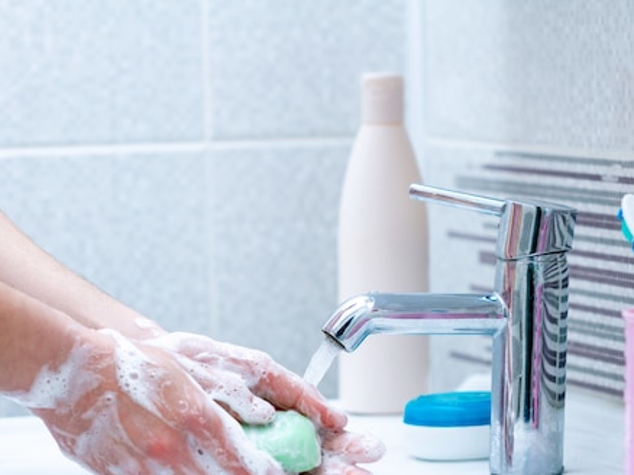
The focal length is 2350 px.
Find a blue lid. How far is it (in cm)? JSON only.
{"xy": [449, 410], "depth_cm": 147.3}
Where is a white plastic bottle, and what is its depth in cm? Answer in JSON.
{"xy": [382, 248], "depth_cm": 169.5}
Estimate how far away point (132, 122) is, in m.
1.869
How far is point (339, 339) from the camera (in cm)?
139.0
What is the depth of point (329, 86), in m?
1.907
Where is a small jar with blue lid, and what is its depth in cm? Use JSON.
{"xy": [447, 426], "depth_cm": 147.0}
